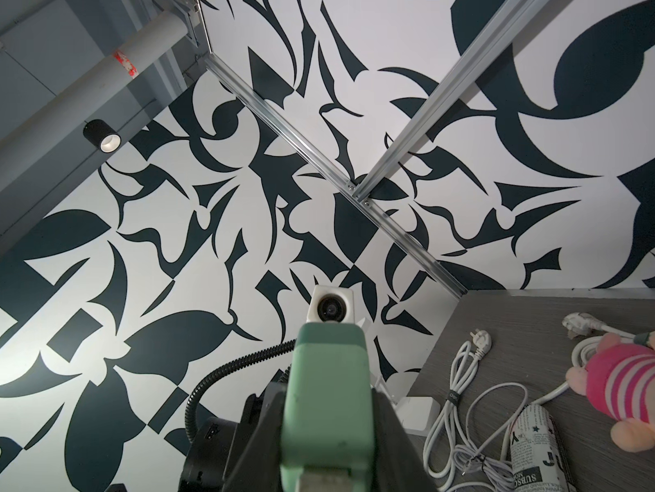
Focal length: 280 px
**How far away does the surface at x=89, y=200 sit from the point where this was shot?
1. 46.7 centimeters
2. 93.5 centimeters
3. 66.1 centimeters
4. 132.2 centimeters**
3

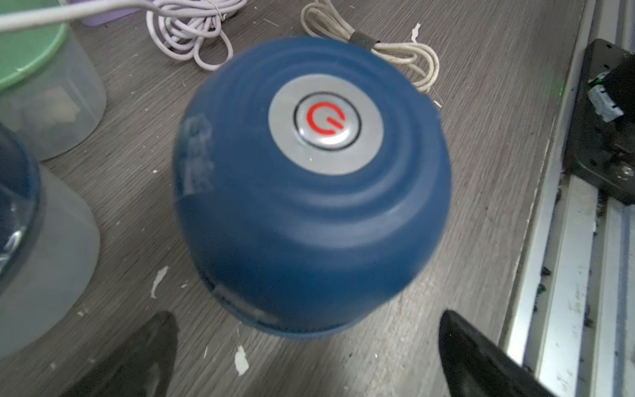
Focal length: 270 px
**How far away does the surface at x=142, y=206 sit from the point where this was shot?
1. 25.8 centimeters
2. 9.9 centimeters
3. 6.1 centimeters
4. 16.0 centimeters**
4

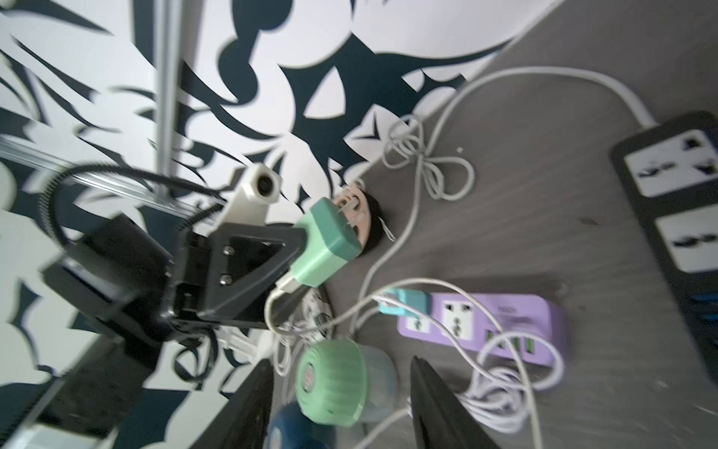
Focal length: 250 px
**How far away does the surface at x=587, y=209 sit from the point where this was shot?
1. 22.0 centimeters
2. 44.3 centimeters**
1

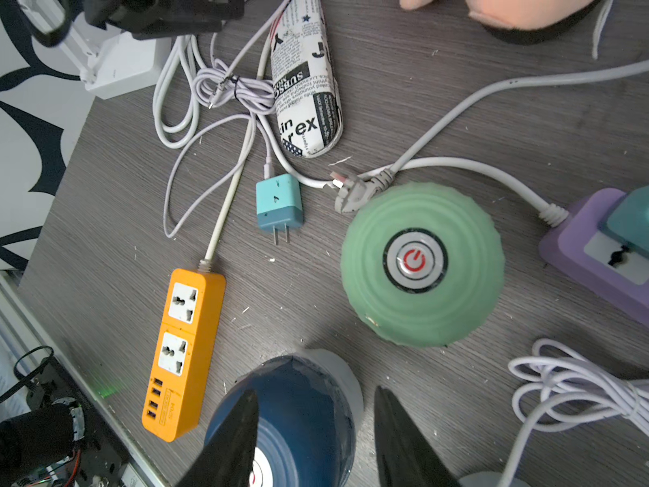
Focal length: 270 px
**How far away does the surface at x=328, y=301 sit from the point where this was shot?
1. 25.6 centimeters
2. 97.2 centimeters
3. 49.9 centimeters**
1

